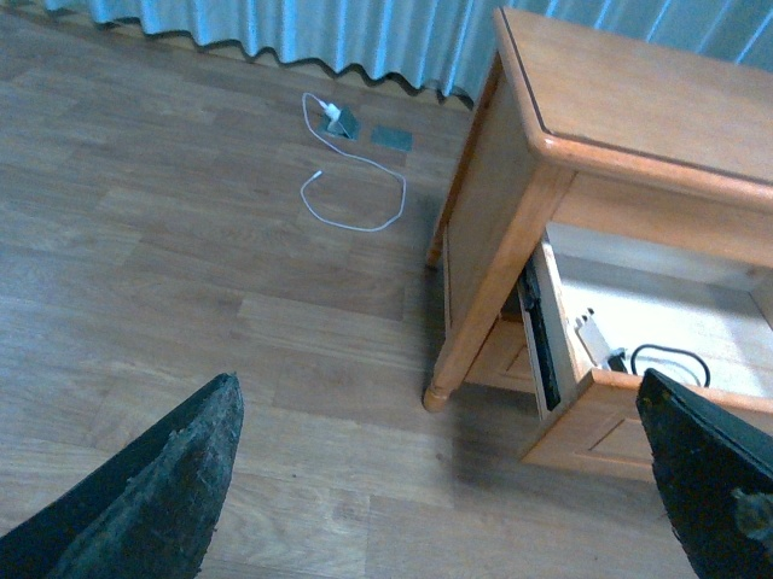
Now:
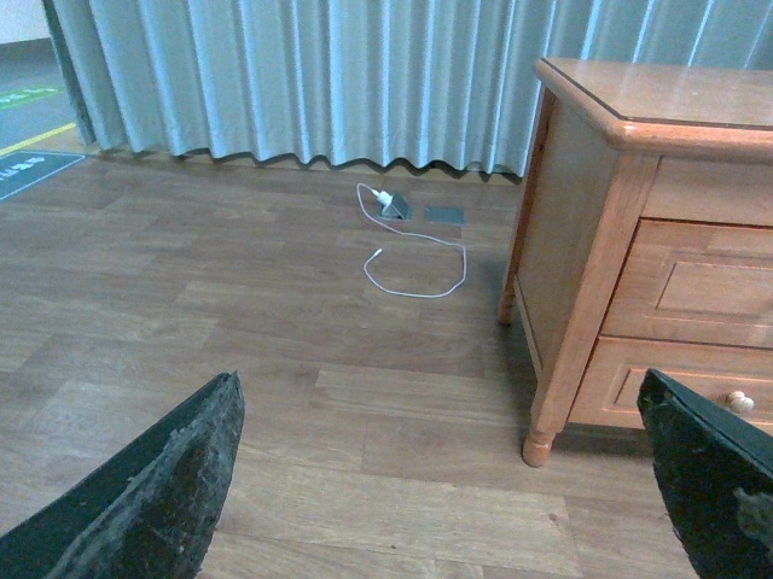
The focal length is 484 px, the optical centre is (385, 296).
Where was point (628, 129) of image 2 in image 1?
[548, 143]
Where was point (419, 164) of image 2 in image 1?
[374, 75]
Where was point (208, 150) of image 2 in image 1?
[138, 20]
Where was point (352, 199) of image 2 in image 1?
[297, 107]
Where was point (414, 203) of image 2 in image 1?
[363, 120]
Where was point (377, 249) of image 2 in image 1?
[317, 170]
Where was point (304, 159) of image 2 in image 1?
[250, 51]
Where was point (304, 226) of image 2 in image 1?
[243, 133]
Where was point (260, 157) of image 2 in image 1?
[200, 40]
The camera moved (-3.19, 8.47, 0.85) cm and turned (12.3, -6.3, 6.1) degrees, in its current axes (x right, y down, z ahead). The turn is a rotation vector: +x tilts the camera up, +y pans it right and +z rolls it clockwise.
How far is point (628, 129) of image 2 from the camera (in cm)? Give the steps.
Same point in image 1: (548, 143)
Lens distortion: small
With the camera's turn undone = (548, 143) rotated by (-12.3, 6.3, -6.1) degrees = (588, 229)
Shift in y = 229 - 129 = 100 px
Pixels from centre = 229 - 296 = -67 px
Depth = (focal length · move down - pixels from centre · move ahead) / shift = (484 · 8.47 - (-67) · 0.85) / 100 = (4099.48 - (-56.95)) / 100 = 4156.43 / 100 = 41.6 cm
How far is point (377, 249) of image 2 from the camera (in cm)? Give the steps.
Same point in image 1: (317, 170)
Lens distortion: small
With the camera's turn undone = (317, 170) rotated by (-12.3, 6.3, -6.1) degrees = (365, 282)
Shift in y = 282 - 249 = 33 px
Pixels from centre = 282 - 296 = -14 px
Depth = (focal length · move down - pixels from centre · move ahead) / shift = (484 · 8.47 - (-14) · 0.85) / 33 = (4099.48 - (-11.9)) / 33 = 4111.38 / 33 = 124.6 cm
